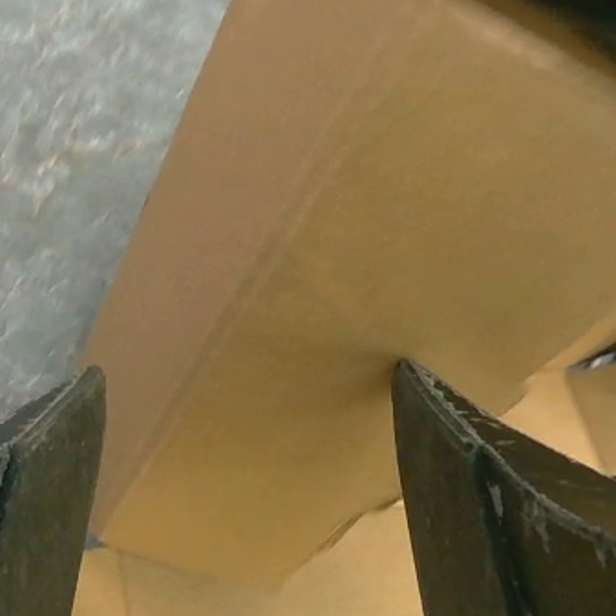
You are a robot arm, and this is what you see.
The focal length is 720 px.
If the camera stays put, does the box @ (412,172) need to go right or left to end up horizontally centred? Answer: left
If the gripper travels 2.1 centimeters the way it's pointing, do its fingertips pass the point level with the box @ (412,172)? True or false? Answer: true
